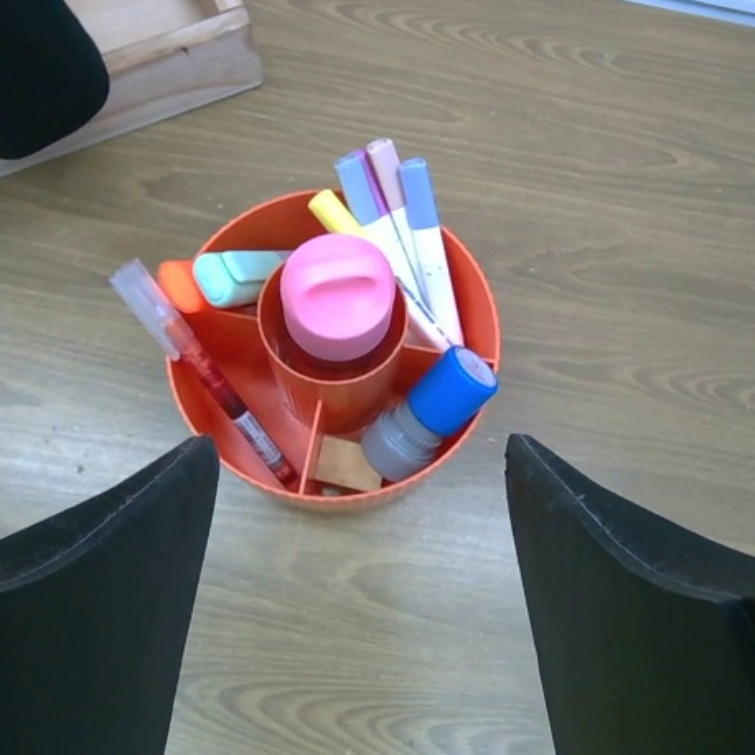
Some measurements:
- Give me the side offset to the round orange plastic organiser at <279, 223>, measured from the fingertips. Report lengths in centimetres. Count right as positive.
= -4.4
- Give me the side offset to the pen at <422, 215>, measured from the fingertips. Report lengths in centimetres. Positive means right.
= 2.4
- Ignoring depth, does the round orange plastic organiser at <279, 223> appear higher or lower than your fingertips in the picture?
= Higher
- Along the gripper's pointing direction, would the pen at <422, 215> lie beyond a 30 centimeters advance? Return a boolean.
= False
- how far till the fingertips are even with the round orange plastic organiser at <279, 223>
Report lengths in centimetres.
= 17.6
